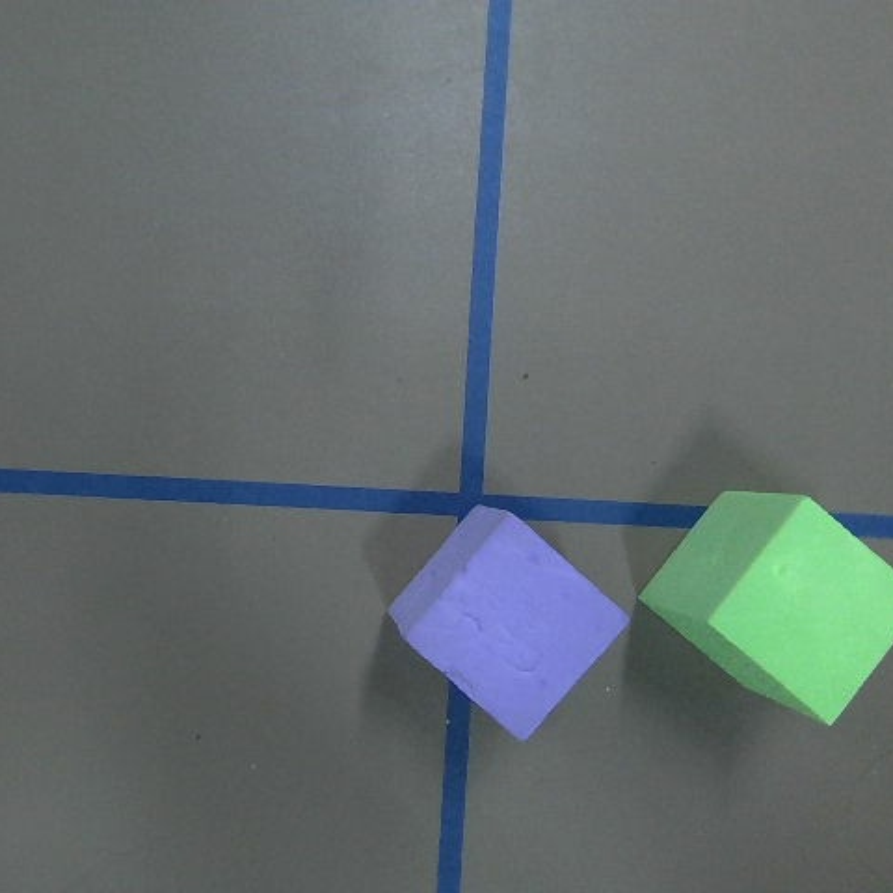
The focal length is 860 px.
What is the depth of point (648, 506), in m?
0.37
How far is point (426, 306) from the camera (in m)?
0.37
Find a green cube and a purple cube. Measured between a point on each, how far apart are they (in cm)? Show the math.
Green cube: pixel (769, 586), depth ≈ 31.1 cm
Purple cube: pixel (499, 613), depth ≈ 30.9 cm
Gap in the image plane ≈ 9.9 cm
Depth gap = 31.1 - 30.9 = 0.2 cm
Total distance = sqrt(gap in the image plane^2 + depth gap^2) = sqrt(9.9^2 + 0.2^2) = 9.9 cm
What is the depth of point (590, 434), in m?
0.37
